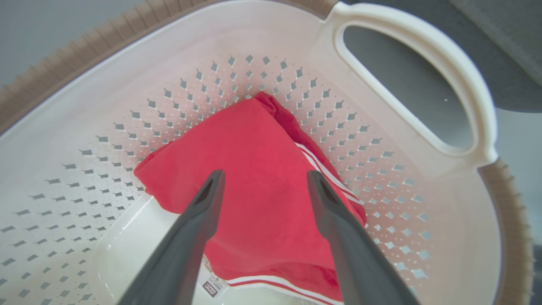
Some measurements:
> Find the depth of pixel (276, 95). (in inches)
The camera is 7.0in from pixel (276, 95).
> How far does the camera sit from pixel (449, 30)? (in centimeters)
I'd say 19.9cm.
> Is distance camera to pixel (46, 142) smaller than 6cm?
no
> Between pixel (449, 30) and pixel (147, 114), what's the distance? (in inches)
Straight line: 11.7in.
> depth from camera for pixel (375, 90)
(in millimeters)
120mm.
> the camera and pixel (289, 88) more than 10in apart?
no
